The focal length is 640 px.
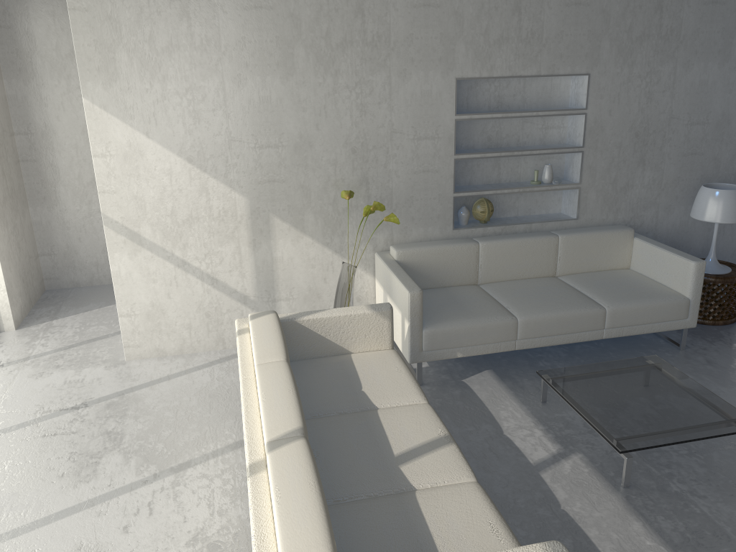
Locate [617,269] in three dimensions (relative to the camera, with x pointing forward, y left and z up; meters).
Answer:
(4.42, -1.73, 0.04)

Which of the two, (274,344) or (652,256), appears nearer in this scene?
(274,344)

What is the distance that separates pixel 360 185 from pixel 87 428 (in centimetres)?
212

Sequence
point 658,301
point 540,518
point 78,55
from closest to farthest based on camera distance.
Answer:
point 540,518
point 78,55
point 658,301

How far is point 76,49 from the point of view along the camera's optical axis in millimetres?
3496

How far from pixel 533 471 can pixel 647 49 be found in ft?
9.67

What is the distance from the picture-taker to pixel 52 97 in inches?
197

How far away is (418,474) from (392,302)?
1660mm

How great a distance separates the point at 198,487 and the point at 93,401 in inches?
44.4

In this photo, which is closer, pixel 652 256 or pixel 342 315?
pixel 342 315

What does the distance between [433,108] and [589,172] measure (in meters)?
1.23

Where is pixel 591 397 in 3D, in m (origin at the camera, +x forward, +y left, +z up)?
(3.15, -1.10, -0.60)

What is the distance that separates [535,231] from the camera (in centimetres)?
447

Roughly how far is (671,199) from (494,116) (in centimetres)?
155

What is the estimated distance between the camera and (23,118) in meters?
5.00

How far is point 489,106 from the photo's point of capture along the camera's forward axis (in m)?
4.34

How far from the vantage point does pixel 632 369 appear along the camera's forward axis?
3.41 meters

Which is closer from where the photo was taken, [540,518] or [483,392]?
[540,518]

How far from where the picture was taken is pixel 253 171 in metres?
3.91

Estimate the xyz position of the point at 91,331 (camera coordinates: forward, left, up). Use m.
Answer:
(4.57, 1.98, -0.40)

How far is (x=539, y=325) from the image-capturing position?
371 cm

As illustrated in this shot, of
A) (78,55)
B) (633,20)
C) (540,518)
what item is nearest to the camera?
(540,518)

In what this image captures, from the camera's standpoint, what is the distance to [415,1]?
3812 mm
